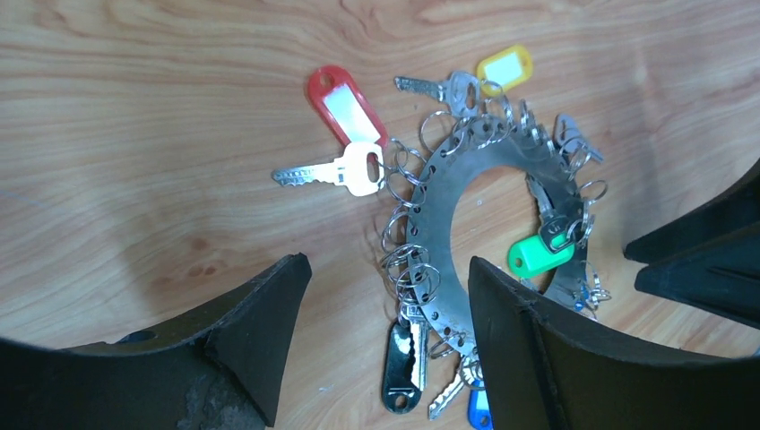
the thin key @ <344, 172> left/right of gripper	Left.
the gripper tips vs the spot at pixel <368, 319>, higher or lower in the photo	Higher.
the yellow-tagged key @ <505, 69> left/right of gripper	Right.
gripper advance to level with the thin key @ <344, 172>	0.050 m.
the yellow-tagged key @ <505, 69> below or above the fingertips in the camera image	Above.
